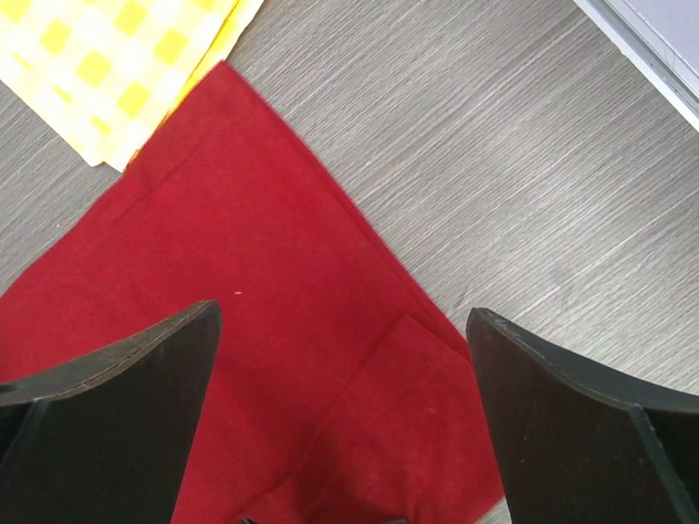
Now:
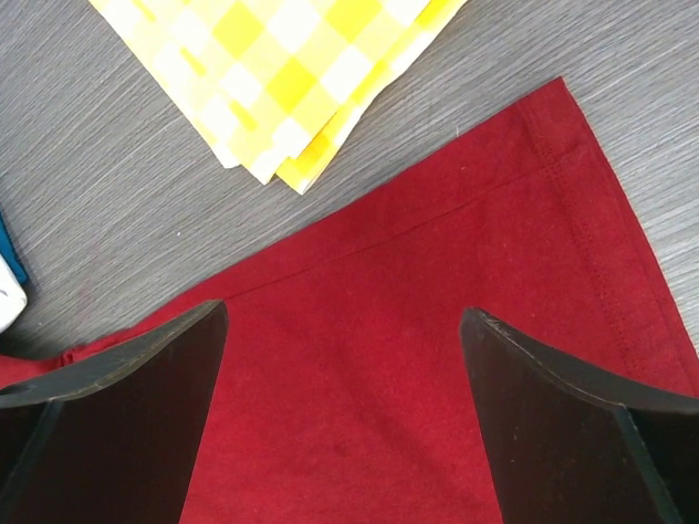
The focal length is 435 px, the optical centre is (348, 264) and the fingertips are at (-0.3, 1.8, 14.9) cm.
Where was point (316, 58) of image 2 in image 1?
[149, 79]
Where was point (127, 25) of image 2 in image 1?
[12, 76]
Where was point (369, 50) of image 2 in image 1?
[184, 68]
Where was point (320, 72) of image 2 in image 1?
[152, 88]
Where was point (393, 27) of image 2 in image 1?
[197, 52]
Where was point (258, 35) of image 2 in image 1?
[108, 71]
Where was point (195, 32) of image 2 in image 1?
[63, 74]
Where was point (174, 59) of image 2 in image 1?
[48, 94]
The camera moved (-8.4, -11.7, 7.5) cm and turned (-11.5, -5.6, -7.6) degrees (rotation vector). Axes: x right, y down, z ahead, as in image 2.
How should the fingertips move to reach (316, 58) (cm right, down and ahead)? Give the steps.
Same point in image 1: (149, 79)
Lens distortion: small
With the camera's turn undone = (149, 79) rotated by (11.5, 5.6, 7.6) degrees = (212, -50)
Disparity in y = -50 − 58 = -108 px
Pixels from centre = -50 − 264 = -314 px
Depth = (focal length × move down − pixels from centre × move ahead) ÷ disparity = (435 × (-11.7) − (-314) × 7.5) ÷ (-108) = (-5089.5 − (-2355)) ÷ (-108) = -2734.5 ÷ (-108) = 25.3 cm
Right of the camera = (x − centre x) × depth ÷ focal length = (316 − 348) × 25.3 ÷ 435 = -1.9 cm
Down from the camera = (y − centre y) × depth ÷ focal length = (58 − 264) × 25.3 ÷ 435 = -12.0 cm
Offset = (right, down, depth) − fingertips = (-1.9, -12.0, 25.3) − (-0.3, 1.8, 14.9) = (-1.6, -13.8, 10.4) cm
Between the fingers? no
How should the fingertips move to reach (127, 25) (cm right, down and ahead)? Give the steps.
Same point in image 1: (12, 76)
Lens distortion: small
With the camera's turn undone = (12, 76) rotated by (11.5, 5.6, 7.6) degrees = (74, -66)
Disparity in y = -66 − 25 = -91 px
Pixels from centre = -66 − 264 = -330 px
Depth = (focal length × move down − pixels from centre × move ahead) ÷ disparity = (435 × (-11.7) − (-330) × 7.5) ÷ (-91) = (-5089.5 − (-2475)) ÷ (-91) = -2614.5 ÷ (-91) = 28.7 cm
Right of the camera ≈ -14.8 cm
Down from the camera ≈ -16.0 cm
Offset = (right, down, depth) − fingertips = (-14.8, -16.0, 28.7) − (-0.3, 1.8, 14.9) = (-14.5, -17.8, 13.8) cm
Between the fingers? no
